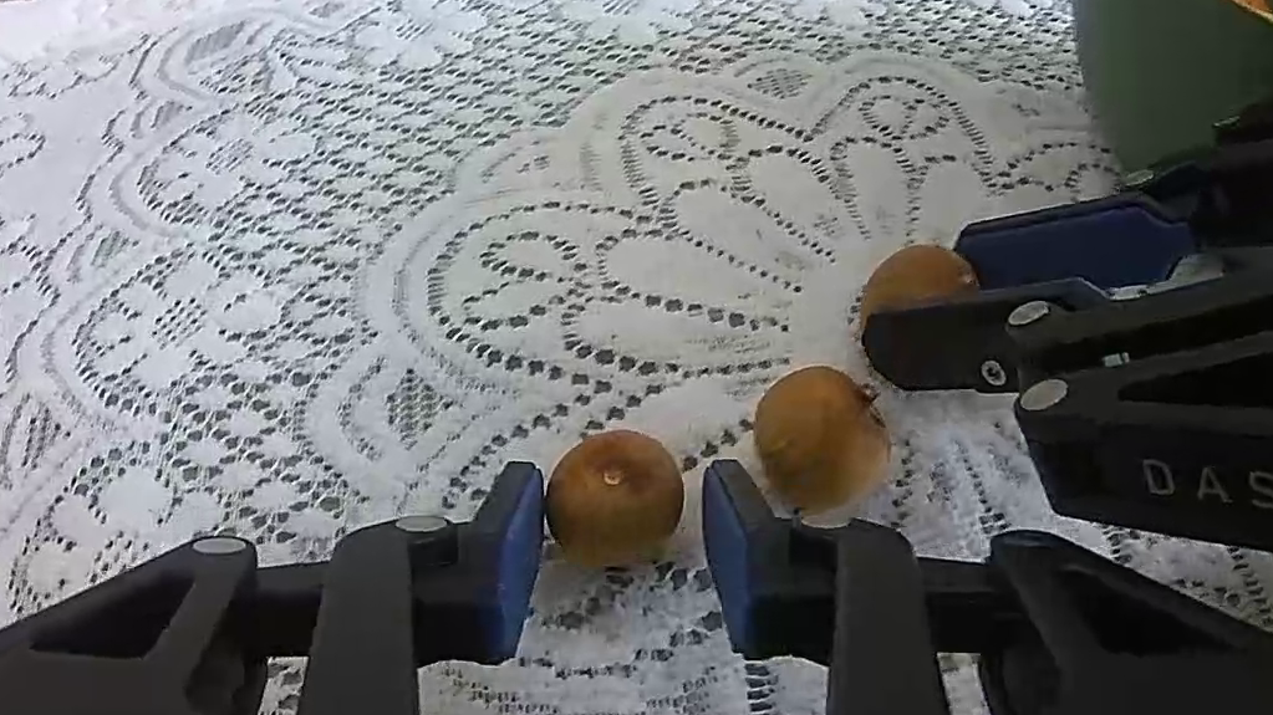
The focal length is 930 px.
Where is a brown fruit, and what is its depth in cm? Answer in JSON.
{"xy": [619, 485], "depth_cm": 14.9}
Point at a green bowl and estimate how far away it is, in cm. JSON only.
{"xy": [1171, 59], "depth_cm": 19.2}
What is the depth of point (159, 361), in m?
0.207
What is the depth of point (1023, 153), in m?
0.262
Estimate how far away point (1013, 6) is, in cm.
33.5
